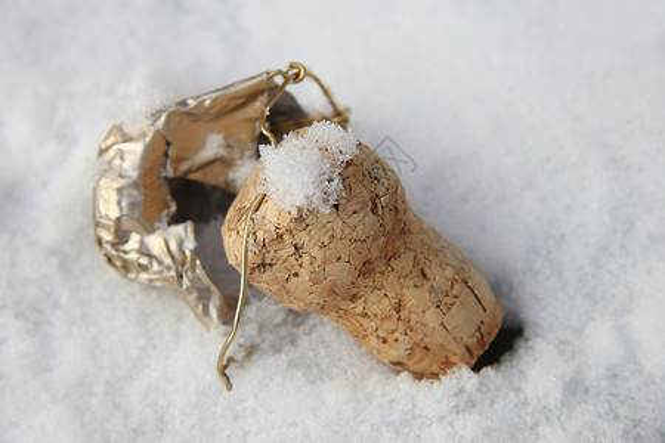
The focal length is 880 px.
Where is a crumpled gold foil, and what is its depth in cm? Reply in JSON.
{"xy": [173, 158], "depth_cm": 15.7}
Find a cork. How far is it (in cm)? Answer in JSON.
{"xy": [370, 270], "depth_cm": 13.6}
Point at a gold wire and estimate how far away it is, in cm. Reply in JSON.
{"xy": [339, 118], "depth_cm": 16.5}
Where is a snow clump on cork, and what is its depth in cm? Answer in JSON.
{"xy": [308, 167], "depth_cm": 12.7}
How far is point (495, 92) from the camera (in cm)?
16.9
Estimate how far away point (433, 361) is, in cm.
14.8
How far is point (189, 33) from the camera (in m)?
0.183
